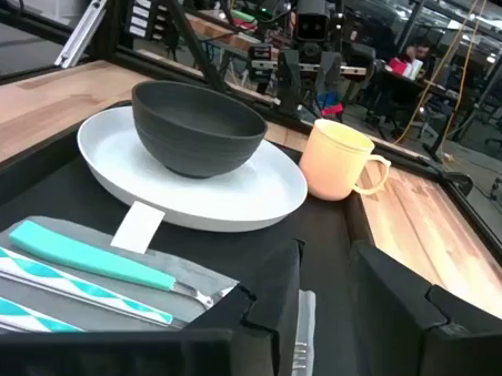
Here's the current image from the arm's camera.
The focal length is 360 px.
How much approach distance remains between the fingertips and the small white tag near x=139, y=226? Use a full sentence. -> The forward offset of the small white tag near x=139, y=226 from the gripper's fingertips along the gripper's pointing direction is 16.5 cm.
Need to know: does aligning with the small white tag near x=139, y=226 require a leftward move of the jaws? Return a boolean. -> True
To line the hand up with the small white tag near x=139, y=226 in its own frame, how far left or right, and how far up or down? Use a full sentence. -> It's 13.7 cm to the left and 6.6 cm down in the gripper's frame.
